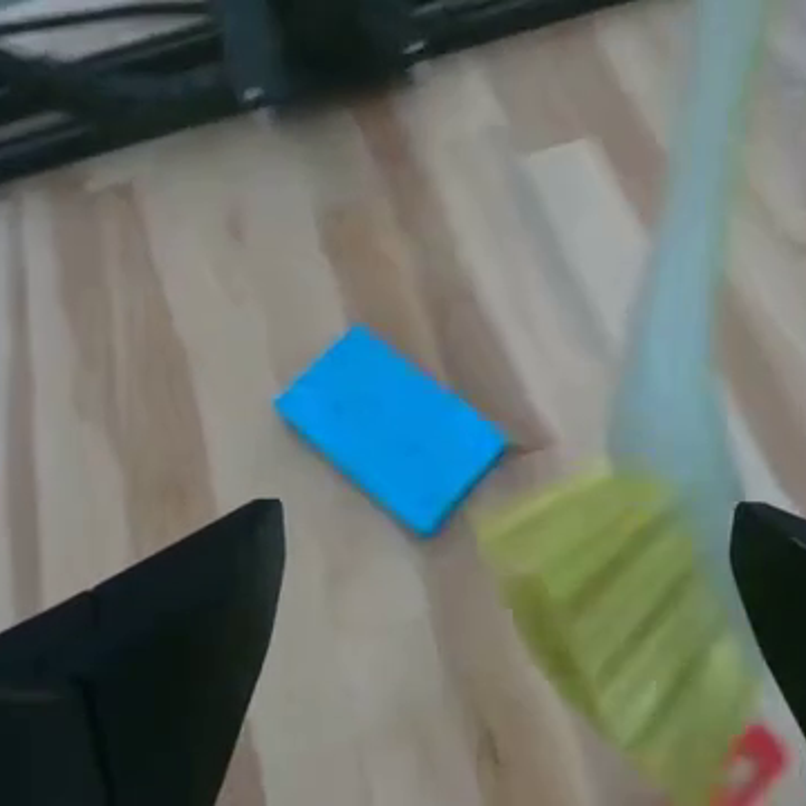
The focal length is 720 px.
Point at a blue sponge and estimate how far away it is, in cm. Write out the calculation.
Position in the image: (399, 433)
Edges: (348, 474), (430, 379)
Size in the image = √((430 - 348)² + (474 - 379)²) = 125 px
Actual size ≈ 6.3 cm
Depth = focal length · actual size / size in the image = 720 · 6.3 / 125 = 36.3 cm
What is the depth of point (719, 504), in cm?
34.1
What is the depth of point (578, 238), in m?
0.416
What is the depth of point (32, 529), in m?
0.375
